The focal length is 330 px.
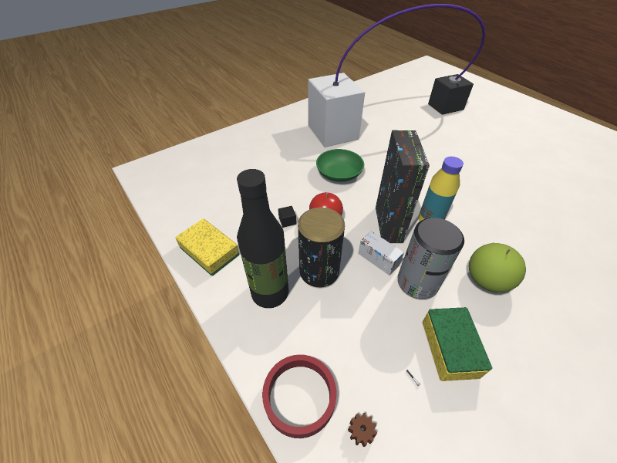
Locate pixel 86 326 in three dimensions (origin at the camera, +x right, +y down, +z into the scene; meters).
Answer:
(-0.855, 0.367, 1.266)

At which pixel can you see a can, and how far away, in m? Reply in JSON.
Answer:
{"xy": [320, 246], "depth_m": 0.445}

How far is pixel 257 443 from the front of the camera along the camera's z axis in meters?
1.013

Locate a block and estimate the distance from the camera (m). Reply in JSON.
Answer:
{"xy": [287, 216], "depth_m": 0.596}

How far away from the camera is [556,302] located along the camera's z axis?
511 millimetres

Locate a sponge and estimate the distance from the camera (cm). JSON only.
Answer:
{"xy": [207, 246], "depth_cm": 54.6}

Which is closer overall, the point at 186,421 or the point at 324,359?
the point at 324,359

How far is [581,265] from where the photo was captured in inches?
21.91

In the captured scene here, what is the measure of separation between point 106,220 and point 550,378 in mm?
1811

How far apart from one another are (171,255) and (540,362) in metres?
0.586

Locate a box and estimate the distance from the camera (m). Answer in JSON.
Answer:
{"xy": [400, 184], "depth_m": 0.487}

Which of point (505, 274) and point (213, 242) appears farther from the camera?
point (213, 242)

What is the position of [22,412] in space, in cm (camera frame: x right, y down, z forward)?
(-93.1, 58.9, 106.9)

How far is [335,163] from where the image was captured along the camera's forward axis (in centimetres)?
73.7

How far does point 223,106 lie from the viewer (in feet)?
7.877

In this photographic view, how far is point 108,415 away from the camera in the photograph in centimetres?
106.3

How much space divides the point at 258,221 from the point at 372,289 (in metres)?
0.242

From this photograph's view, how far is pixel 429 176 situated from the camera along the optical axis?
28.11 inches

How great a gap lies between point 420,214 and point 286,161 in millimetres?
319

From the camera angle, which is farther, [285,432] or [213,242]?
[213,242]

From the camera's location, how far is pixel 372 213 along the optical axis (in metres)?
0.639
